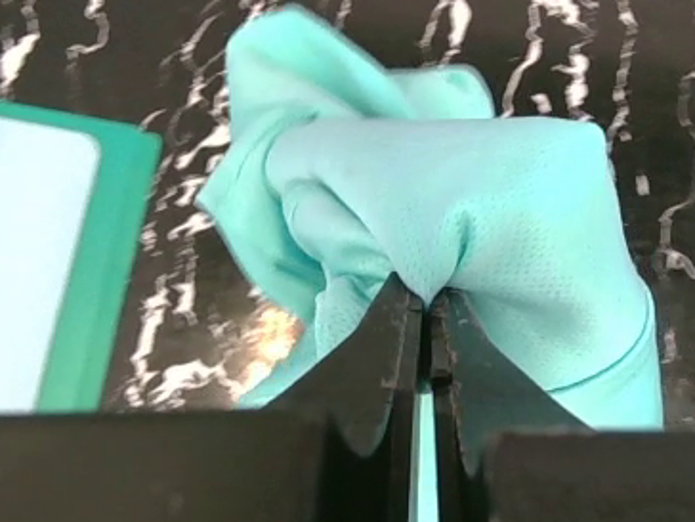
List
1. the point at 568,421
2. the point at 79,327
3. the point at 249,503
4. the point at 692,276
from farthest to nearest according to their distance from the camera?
1. the point at 79,327
2. the point at 692,276
3. the point at 568,421
4. the point at 249,503

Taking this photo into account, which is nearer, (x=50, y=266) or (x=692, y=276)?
(x=692, y=276)

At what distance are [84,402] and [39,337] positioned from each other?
1.61 inches

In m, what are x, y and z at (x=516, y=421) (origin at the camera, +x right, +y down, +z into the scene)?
(0.018, 0.017, 0.080)

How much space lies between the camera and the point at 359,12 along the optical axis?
40.0 cm

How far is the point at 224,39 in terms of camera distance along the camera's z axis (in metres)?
0.41

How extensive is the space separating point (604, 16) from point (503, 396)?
355 mm

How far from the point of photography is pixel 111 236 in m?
0.40

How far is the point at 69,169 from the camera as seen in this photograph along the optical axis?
0.41 meters

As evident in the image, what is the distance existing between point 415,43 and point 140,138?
155mm

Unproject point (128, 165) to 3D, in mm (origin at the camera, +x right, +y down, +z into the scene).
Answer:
(-114, -51, 406)

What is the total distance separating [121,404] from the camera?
0.40m

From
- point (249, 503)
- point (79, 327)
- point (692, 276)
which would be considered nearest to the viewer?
point (249, 503)

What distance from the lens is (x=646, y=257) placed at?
37.5 cm

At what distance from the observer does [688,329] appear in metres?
0.37

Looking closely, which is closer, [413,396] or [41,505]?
[41,505]

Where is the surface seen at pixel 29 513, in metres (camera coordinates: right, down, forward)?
(-0.013, 0.011, 0.035)

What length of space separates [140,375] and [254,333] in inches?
2.43

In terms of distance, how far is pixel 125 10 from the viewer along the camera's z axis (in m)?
0.41

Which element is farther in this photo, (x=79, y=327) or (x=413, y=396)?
(x=79, y=327)

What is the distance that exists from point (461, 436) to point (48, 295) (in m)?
0.37

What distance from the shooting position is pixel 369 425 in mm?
79

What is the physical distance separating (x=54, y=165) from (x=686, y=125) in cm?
33.7
